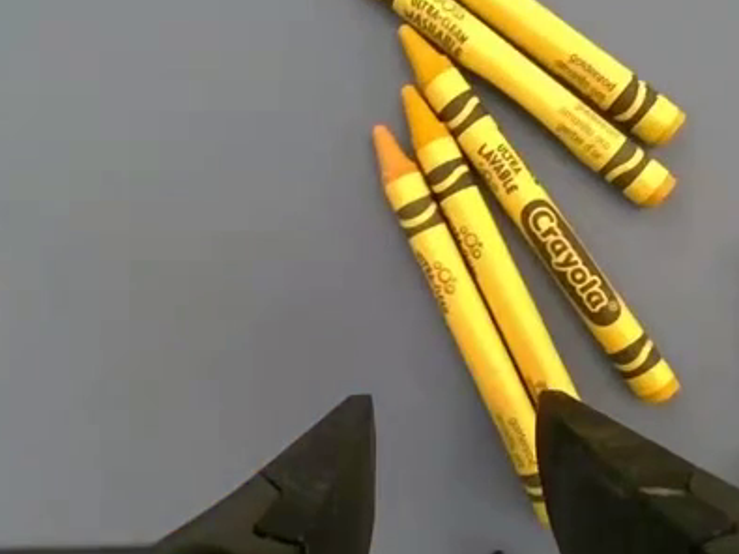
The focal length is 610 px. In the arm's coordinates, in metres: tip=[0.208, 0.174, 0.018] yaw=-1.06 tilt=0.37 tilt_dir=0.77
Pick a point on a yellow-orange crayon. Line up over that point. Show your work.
Yellow-orange crayon: at (502, 392)
Spot straight below the gripper: (457, 411)
Offset right in the picture ~ 0.009 m
Offset up in the picture ~ 0.005 m
Picture right, in the arm's axes = (cos(yaw), sin(yaw)) = (cos(-1.06), sin(-1.06)) = (0.489, -0.872)
Picture up, in the arm's axes = (-sin(yaw), cos(yaw)) = (0.872, 0.489)
Move = offset right * picture right + offset up * picture up = 0.009 * (0.489, -0.872) + 0.005 * (0.872, 0.489) = (0.009, -0.005) m
Target = tip + move = (0.208, 0.174) + (0.009, -0.005) = (0.217, 0.169) m
Length of the move = sqrt(0.009**2 + (-0.005)**2) = 0.010 m
Lined up before moving (within 0.02 m)? 0.010 < 0.02, so yes
